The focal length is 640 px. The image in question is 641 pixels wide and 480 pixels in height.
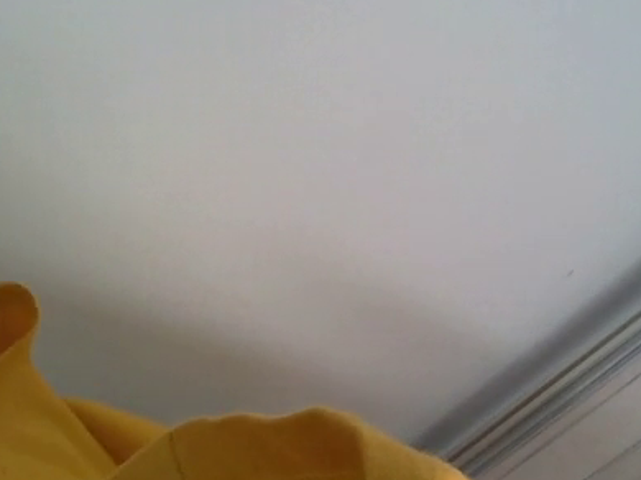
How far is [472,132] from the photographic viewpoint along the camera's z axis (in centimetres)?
66.0

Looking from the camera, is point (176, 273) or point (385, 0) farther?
point (176, 273)

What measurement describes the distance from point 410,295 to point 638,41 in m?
0.380

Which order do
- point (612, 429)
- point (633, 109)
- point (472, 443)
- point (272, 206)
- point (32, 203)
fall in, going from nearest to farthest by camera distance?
point (32, 203)
point (272, 206)
point (633, 109)
point (612, 429)
point (472, 443)

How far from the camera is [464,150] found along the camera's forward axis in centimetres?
67.5

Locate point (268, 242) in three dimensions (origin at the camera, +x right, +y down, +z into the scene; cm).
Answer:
(-5.4, 0.3, 67.8)

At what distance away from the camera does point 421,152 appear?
0.659 m

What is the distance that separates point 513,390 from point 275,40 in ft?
2.269

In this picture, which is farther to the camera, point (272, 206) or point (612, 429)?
point (612, 429)

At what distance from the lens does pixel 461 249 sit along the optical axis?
77.7 centimetres

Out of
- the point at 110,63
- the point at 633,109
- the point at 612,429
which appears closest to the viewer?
the point at 110,63

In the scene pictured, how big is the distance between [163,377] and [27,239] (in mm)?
255

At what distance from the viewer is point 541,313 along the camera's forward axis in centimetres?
92.6

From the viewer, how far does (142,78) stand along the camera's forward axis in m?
0.524

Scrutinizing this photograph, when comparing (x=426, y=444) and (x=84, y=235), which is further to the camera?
(x=426, y=444)

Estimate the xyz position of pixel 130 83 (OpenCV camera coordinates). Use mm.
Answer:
(-150, -124, 523)

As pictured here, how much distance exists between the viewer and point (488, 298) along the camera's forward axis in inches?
34.04

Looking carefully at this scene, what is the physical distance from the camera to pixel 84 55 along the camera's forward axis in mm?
499

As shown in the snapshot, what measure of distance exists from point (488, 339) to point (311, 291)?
33.0 centimetres

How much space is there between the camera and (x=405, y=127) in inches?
24.88

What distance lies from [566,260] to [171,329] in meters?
0.525

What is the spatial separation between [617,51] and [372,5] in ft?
0.922

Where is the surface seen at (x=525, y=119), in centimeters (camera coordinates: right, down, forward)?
(21.5, -12.6, 67.0)
